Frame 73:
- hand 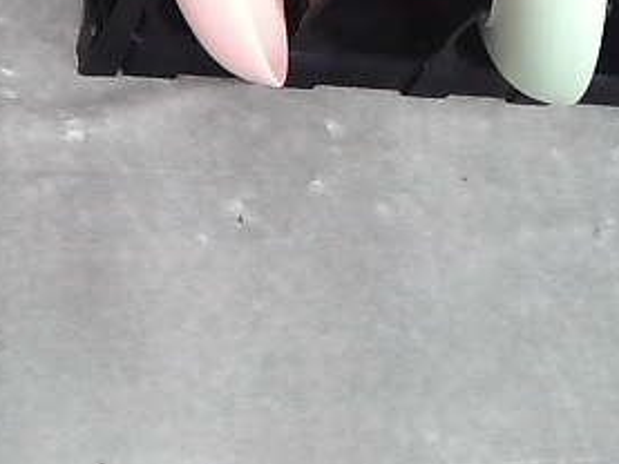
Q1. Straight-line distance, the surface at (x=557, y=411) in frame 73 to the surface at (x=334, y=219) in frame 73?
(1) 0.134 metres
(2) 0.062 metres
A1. 1

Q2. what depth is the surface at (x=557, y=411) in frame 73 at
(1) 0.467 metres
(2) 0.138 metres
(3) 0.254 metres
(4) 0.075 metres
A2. 1

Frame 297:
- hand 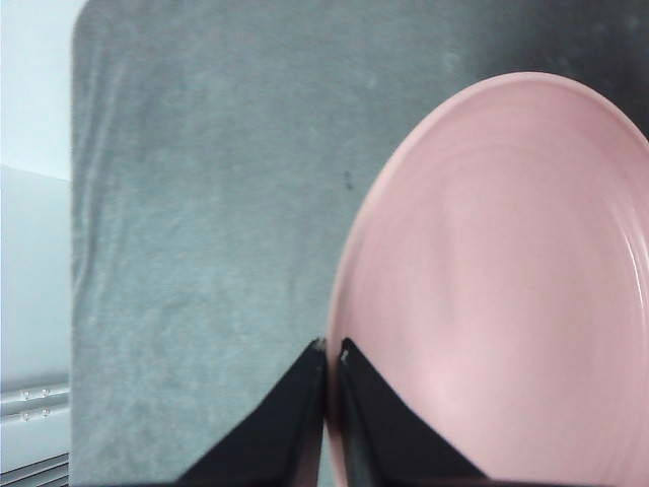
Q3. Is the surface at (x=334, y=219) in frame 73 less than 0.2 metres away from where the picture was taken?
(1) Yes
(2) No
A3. 2

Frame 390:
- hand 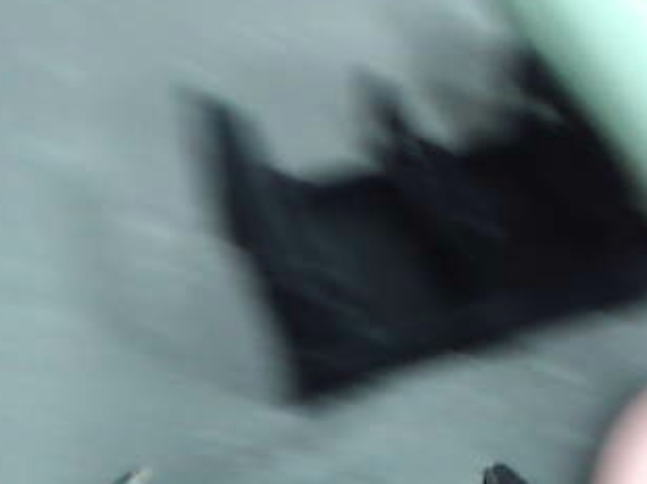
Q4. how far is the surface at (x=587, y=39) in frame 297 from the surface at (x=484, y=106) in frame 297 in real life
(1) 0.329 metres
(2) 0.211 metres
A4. 2

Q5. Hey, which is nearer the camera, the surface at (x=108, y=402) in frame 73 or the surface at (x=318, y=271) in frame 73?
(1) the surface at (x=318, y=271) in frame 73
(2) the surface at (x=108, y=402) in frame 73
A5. 2

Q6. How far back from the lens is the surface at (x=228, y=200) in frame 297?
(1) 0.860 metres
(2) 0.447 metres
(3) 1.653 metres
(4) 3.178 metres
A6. 2

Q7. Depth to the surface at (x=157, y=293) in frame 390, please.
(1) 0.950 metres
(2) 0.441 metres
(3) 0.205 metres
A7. 2

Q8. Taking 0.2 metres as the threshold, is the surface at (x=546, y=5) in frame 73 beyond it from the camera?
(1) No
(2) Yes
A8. 2

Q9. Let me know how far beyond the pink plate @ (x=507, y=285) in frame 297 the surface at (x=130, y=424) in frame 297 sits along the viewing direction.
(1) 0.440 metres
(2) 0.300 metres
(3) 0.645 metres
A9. 2

